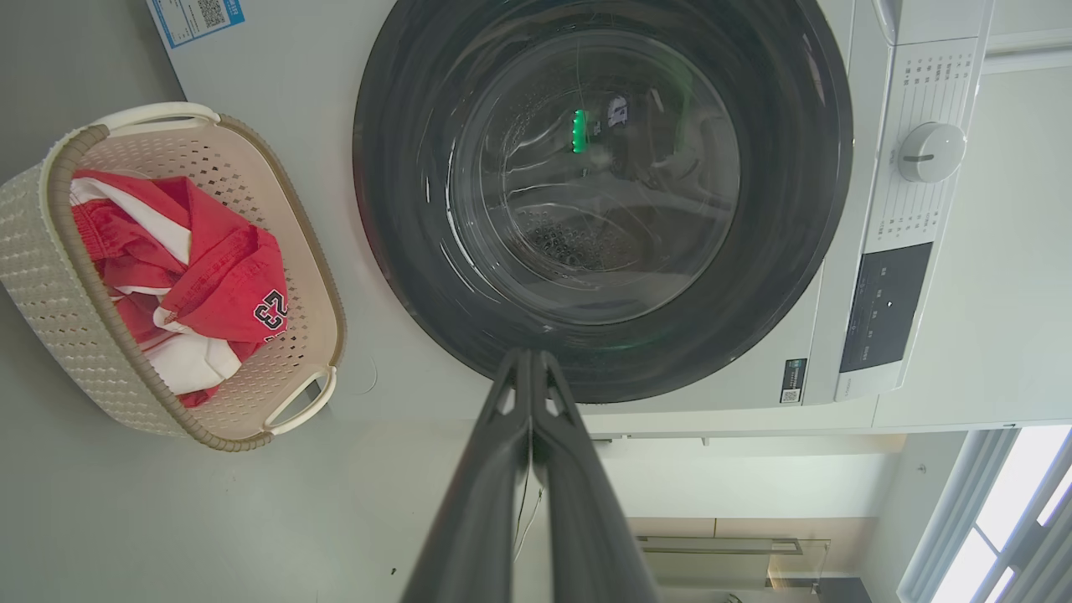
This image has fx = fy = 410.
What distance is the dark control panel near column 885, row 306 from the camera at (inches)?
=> around 17.6 inches
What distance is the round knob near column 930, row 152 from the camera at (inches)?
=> around 14.4 inches
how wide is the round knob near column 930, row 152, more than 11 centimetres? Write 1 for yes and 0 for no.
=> 0
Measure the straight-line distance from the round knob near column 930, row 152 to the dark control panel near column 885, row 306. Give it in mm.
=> around 164 millimetres
